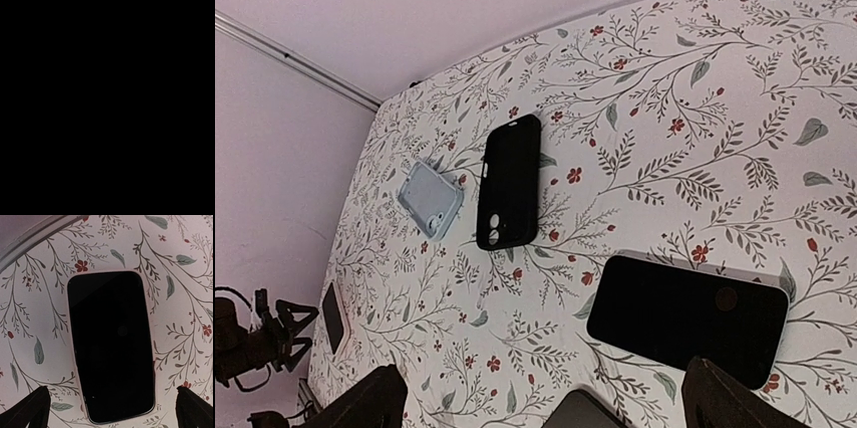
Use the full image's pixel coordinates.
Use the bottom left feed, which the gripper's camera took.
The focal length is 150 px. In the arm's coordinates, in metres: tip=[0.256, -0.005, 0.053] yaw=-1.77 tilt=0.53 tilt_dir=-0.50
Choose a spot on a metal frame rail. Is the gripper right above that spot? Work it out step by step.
Metal frame rail: pixel (10, 257)
Going straight down, the gripper lands at: (105, 379)
Gap right in the picture ≈ -0.104 m
Gap up in the picture ≈ 0.123 m
Picture right, in the arm's axes = (cos(yaw), sin(yaw)) = (cos(-1.77), sin(-1.77)) = (-0.198, -0.980)
Picture up, in the arm's axes = (-sin(yaw), cos(yaw)) = (0.980, -0.198)
Move = gap right × picture right + gap up × picture up = -0.104 × (-0.198, -0.980) + 0.123 × (0.980, -0.198) = (0.141, 0.078) m
New position = tip + move = (0.256, -0.005) + (0.141, 0.078) = (0.397, 0.073) m
Distance to move = √(0.141² + 0.078²) = 0.161 m
Lined up (within 0.02 m)? 0.161 ≥ 0.02, so no
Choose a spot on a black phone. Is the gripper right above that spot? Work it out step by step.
Black phone: pixel (110, 344)
Going straight down, the gripper lands at: (105, 379)
Gap right in the picture ≈ 0.005 m
Gap up in the picture ≈ 0.033 m
Picture right, in the arm's axes = (cos(yaw), sin(yaw)) = (cos(-1.77), sin(-1.77)) = (-0.198, -0.980)
Picture up, in the arm's axes = (-sin(yaw), cos(yaw)) = (0.980, -0.198)
Move = gap right × picture right + gap up × picture up = 0.005 × (-0.198, -0.980) + 0.033 × (0.980, -0.198) = (0.031, -0.011) m
New position = tip + move = (0.256, -0.005) + (0.031, -0.011) = (0.287, -0.016) m
Distance to move = √(0.031² + (-0.011)²) = 0.033 m
Lined up (within 0.02 m)? 0.033 ≥ 0.02, so no
